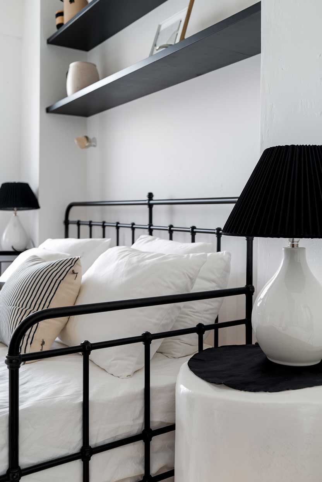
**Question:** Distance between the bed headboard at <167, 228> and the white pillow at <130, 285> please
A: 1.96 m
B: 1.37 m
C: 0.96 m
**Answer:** C

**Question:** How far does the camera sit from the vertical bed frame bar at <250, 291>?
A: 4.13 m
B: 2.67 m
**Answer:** B

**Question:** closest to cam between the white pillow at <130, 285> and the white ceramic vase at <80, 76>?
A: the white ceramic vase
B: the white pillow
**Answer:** B

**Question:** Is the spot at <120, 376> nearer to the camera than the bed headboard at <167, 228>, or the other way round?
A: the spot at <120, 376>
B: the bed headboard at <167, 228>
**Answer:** A

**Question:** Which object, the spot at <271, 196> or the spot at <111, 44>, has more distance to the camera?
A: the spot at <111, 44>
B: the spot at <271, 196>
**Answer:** A

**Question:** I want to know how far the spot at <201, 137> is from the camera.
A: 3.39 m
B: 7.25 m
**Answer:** A

